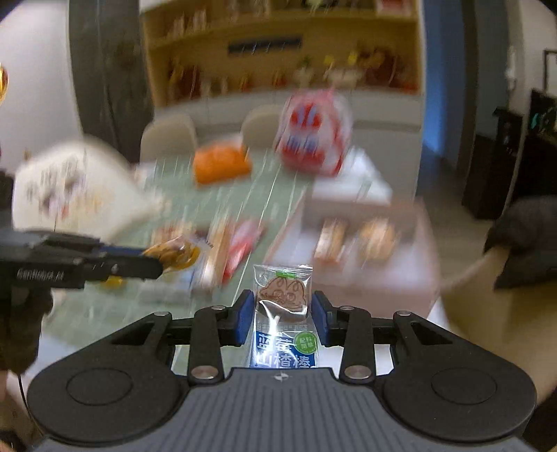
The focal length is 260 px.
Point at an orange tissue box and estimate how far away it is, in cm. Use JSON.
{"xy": [219, 163], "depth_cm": 64.3}
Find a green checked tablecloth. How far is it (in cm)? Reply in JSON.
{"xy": [264, 187], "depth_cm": 61.1}
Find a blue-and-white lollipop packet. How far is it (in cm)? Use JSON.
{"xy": [283, 313], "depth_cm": 13.6}
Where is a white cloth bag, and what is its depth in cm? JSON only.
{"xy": [70, 187], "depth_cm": 40.1}
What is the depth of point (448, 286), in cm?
59.2
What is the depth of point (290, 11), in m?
1.049
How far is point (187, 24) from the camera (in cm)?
125.6
